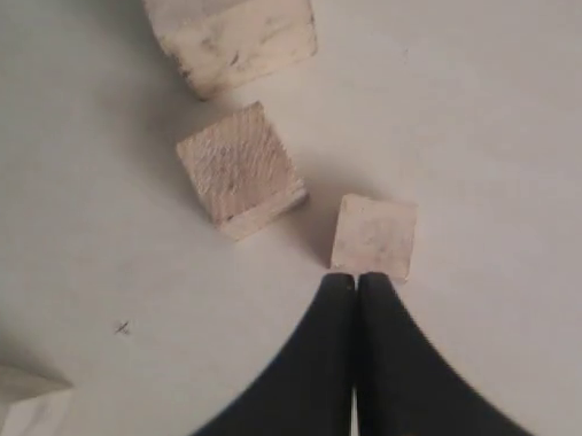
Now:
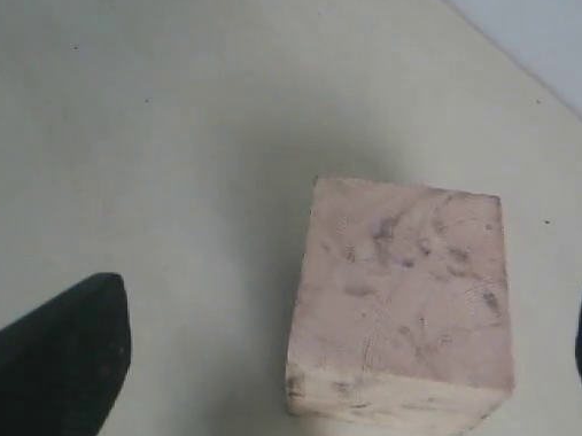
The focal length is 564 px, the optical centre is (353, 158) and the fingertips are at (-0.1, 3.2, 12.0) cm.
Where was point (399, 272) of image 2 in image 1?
out of view
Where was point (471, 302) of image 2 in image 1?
out of view
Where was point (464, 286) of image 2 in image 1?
out of view
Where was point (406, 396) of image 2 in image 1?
[252, 27]
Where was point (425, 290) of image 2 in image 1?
out of view
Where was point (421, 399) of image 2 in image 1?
[264, 25]
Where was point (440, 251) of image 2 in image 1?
out of view
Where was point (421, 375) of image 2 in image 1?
out of view
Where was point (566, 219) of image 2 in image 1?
out of view
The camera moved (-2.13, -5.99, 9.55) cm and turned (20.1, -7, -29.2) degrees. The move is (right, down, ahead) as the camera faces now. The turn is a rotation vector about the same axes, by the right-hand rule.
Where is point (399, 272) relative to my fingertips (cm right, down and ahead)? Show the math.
In image 1: out of view, so can't triangulate
Depth by eye ≈ 20.8 cm
Right of the camera = (x - centre x) * depth / focal length = (399 - 353) * 20.8 / 564 = 1.7 cm
Down from the camera = (y - centre y) * depth / focal length = (272 - 158) * 20.8 / 564 = 4.2 cm
From the fingertips = (right, down, depth) - fingertips = (1.7, 4.2, 20.8) - (-0.1, 3.2, 12.0) = (1.8, 1.0, 8.8) cm
Between the fingers? no
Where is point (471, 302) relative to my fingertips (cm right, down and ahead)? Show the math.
In image 1: out of view, so can't triangulate
Depth by eye ≈ 20.4 cm
Right of the camera = (x - centre x) * depth / focal length = (471 - 353) * 20.4 / 564 = 4.3 cm
Down from the camera = (y - centre y) * depth / focal length = (302 - 158) * 20.4 / 564 = 5.2 cm
From the fingertips = (right, down, depth) - fingertips = (4.3, 5.2, 20.4) - (-0.1, 3.2, 12.0) = (4.4, 2.0, 8.4) cm
Between the fingers? no
